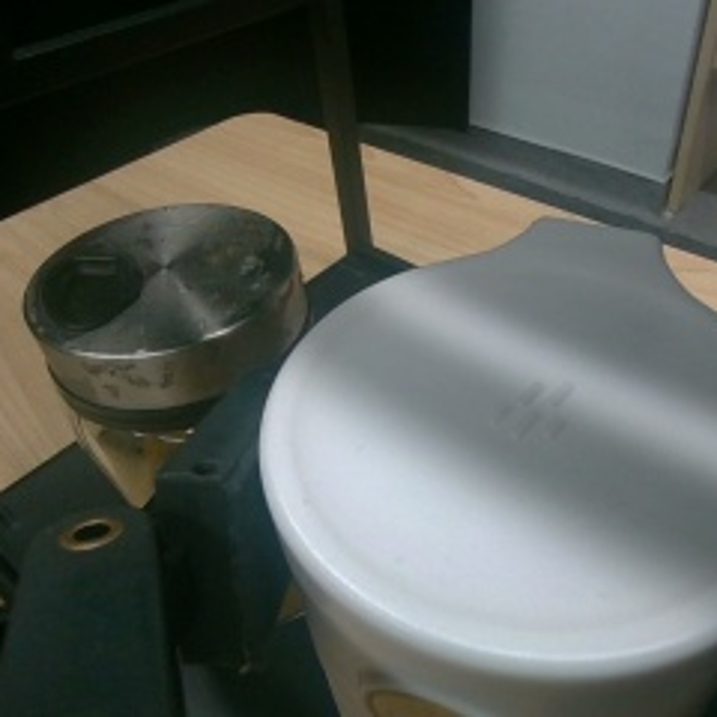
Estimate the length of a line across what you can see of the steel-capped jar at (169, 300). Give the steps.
Actual size ≈ 5.9 cm
Edge pixels: (68, 408), (253, 213)
Size in the image = √((253 - 68)² + (408 - 213)²) = 269 px
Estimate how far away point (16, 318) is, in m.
0.330
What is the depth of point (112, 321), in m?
0.128
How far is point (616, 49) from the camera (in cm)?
142.2
